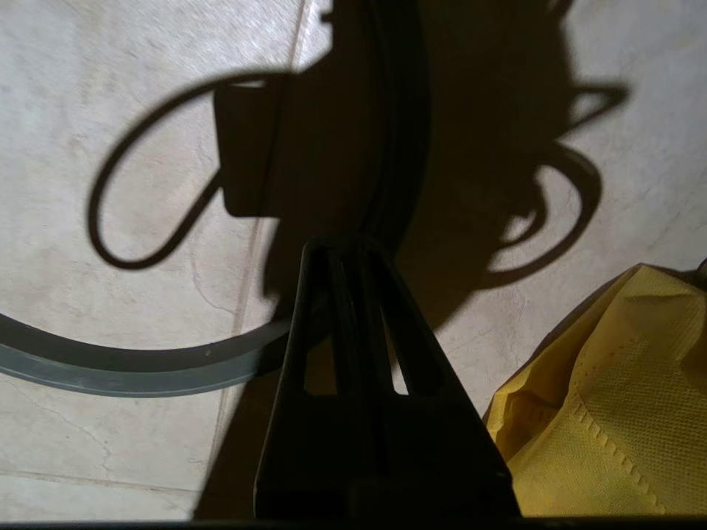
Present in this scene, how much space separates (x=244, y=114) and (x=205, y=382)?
13.2cm

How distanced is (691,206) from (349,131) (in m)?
0.16

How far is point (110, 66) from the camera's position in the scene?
16.3cm

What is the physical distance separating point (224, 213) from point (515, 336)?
0.538 ft

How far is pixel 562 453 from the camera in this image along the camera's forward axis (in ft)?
0.75

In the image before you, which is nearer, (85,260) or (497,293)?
(85,260)

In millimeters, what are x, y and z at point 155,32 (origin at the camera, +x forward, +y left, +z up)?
(160, 70, 82)

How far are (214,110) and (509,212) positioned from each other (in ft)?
0.44

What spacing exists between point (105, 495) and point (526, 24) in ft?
1.15

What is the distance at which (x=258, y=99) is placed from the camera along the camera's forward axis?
0.582 feet

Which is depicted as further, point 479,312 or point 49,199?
point 479,312

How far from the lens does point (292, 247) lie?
0.21 metres

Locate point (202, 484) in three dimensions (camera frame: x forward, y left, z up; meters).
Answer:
(0.300, 0.099, -0.144)

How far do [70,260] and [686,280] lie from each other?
0.963 feet

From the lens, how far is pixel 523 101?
0.632ft

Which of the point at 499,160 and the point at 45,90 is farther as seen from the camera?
the point at 499,160

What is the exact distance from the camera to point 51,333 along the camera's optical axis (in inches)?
8.78

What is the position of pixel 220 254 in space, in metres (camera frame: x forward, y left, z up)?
(0.211, 0.061, 0.005)

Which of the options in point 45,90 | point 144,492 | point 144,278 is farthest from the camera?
point 144,492

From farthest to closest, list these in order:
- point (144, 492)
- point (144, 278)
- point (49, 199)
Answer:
point (144, 492) → point (144, 278) → point (49, 199)

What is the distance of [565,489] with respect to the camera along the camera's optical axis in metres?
0.23

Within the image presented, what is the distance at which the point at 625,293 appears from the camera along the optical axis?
0.23 meters

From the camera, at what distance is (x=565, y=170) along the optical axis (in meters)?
0.21
